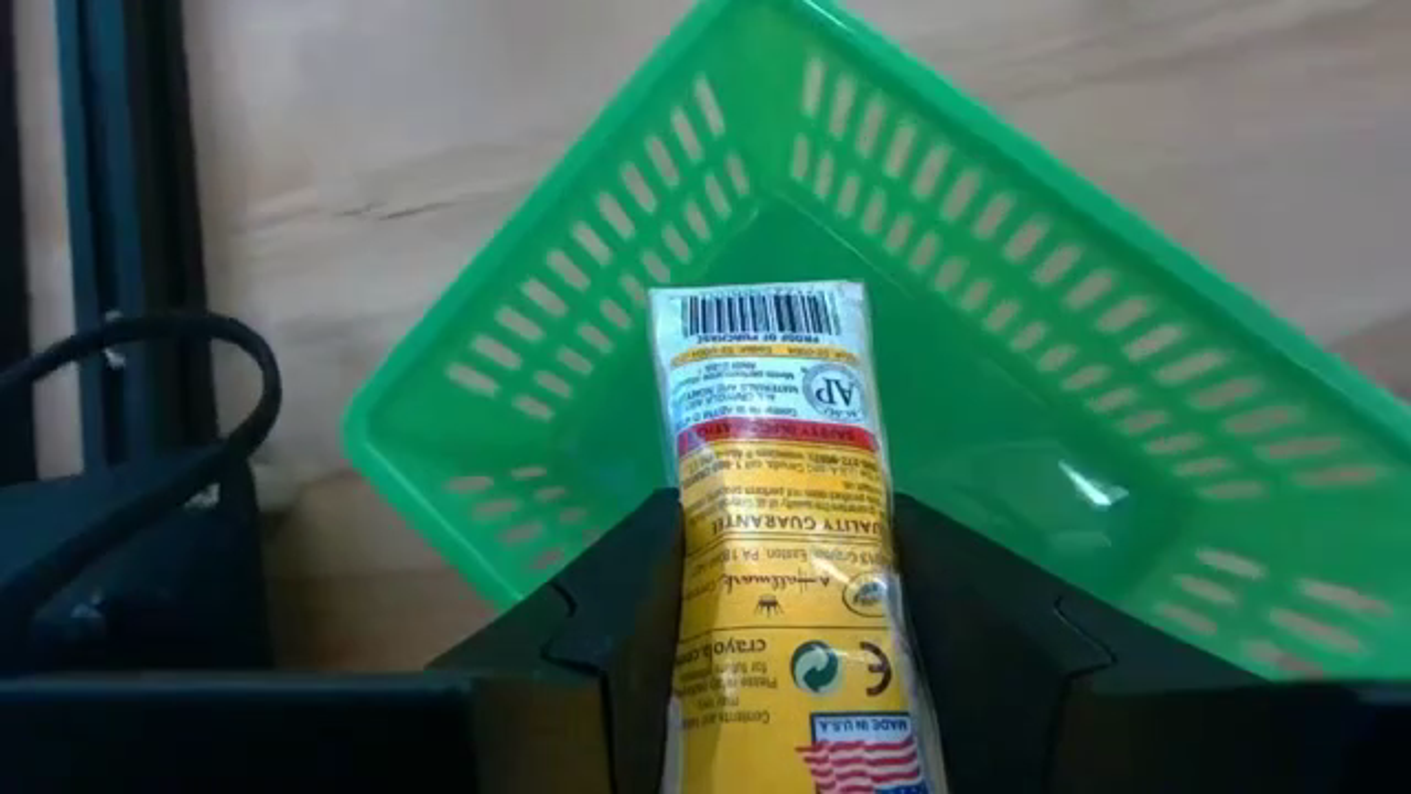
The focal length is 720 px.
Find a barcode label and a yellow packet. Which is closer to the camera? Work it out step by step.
Barcode label: pixel (777, 312), depth ≈ 11.2 cm
Yellow packet: pixel (801, 715), depth ≈ 8.0 cm
Depths: 8.0 < 11.2
Closer: yellow packet
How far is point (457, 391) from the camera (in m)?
0.137
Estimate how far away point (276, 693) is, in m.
0.035
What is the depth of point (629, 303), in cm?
15.9
